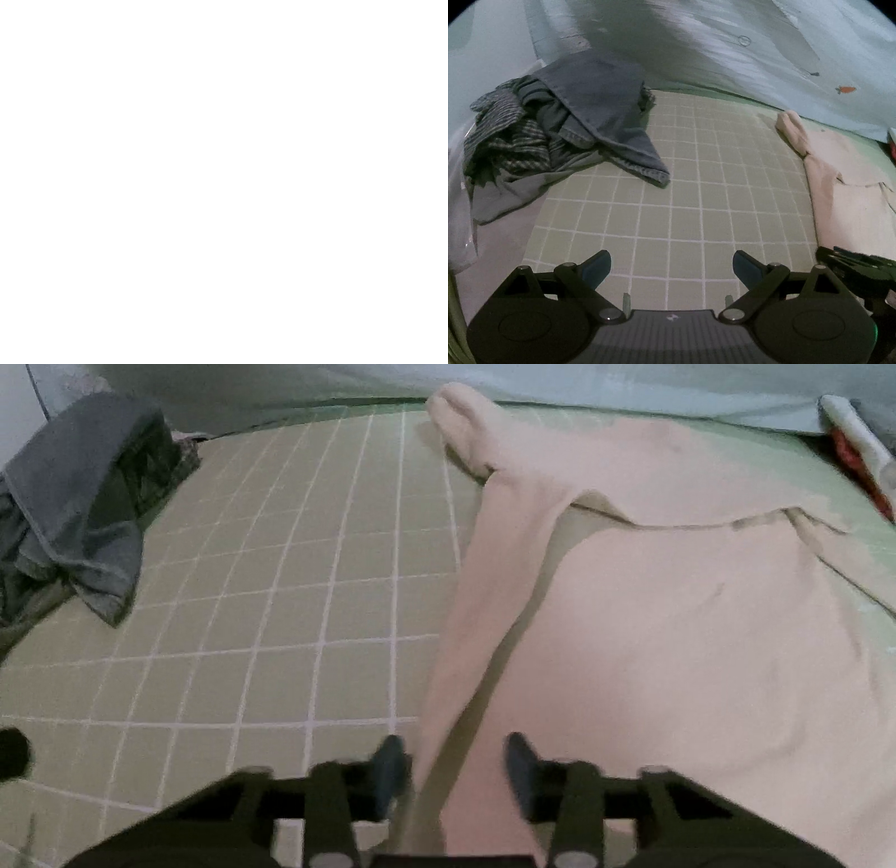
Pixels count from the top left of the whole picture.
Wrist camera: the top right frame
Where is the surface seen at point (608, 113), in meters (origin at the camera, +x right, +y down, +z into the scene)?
(-0.096, -0.137, 0.290)

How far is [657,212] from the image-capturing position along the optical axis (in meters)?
0.26

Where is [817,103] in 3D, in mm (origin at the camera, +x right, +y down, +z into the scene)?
(422, -286, 445)

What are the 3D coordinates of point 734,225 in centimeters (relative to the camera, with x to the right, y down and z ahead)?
(7.9, 2.9, 25.3)

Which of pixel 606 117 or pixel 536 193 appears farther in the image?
pixel 606 117

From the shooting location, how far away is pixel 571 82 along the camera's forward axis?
27.6 cm

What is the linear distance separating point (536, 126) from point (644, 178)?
0.18m

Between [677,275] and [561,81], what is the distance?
1.113 feet

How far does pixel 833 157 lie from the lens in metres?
0.38

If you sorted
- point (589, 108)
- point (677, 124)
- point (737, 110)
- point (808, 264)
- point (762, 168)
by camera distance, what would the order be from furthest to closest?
1. point (737, 110)
2. point (677, 124)
3. point (762, 168)
4. point (589, 108)
5. point (808, 264)

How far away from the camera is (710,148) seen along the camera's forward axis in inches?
13.49

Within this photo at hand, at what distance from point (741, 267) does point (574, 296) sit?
0.306 ft

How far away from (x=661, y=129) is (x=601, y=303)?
34.8 centimetres

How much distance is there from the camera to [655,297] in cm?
19.3

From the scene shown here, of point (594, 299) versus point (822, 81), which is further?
point (822, 81)

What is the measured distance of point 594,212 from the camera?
24.9cm

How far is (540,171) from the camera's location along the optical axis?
9.96 inches

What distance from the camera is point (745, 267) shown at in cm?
11.2

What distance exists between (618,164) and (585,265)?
0.718 ft

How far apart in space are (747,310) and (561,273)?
0.08 meters

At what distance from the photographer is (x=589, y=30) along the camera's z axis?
1.168 ft

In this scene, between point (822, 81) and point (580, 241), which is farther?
point (822, 81)

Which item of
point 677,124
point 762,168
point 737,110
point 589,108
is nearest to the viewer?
point 589,108
